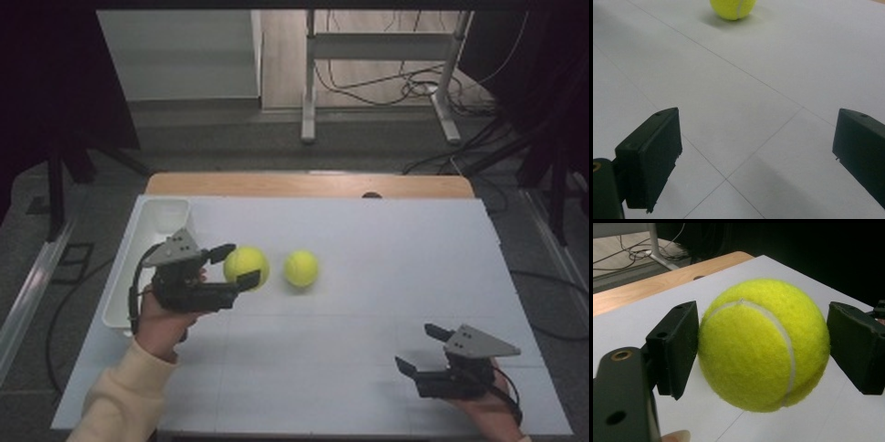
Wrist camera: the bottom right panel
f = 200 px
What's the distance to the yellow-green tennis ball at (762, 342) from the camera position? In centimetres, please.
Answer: 8.3
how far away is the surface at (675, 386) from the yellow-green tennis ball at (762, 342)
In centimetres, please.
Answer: 4.0
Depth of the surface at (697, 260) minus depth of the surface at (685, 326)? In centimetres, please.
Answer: 198.8
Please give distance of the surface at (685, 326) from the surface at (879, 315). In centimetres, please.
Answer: 37.1
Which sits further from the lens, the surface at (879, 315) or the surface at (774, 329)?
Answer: surface at (879, 315)
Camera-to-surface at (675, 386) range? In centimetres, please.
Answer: 8.3
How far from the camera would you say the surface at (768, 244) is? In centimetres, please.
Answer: 149.6
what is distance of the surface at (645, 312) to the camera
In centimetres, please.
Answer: 37.9
